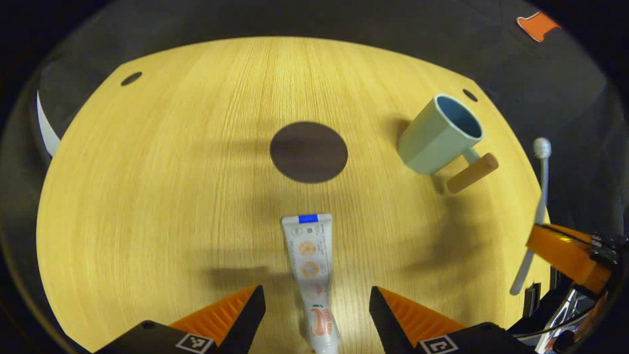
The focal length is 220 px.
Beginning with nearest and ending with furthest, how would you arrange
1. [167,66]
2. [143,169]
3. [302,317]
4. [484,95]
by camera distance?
[302,317] → [143,169] → [167,66] → [484,95]

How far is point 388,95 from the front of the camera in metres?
0.329

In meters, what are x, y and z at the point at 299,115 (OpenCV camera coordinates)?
(-0.020, -0.094, 0.276)

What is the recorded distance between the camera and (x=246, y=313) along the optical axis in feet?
0.330

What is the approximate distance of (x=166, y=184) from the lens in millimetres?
205

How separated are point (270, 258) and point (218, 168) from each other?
0.409ft

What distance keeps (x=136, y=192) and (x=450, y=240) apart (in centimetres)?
39.7

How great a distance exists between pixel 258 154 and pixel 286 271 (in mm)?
147

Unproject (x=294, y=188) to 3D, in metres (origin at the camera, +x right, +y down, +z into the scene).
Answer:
(-0.021, 0.013, 0.224)

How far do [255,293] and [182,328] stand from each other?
63 millimetres

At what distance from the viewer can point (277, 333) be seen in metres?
0.148

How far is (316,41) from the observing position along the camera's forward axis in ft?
1.324

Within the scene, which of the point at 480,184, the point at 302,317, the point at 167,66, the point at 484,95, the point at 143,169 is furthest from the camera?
the point at 484,95

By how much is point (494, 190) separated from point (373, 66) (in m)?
0.352

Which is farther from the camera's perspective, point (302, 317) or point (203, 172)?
point (203, 172)

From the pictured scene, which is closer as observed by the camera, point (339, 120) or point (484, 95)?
point (339, 120)

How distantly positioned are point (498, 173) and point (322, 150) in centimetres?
33.5

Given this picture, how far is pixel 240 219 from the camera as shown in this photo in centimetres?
19.9

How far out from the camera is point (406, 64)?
1.345 ft

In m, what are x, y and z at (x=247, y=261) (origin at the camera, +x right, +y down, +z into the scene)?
(-0.064, 0.090, 0.180)

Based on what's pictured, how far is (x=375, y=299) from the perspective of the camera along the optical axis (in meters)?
0.123

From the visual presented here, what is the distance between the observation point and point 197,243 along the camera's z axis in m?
0.180
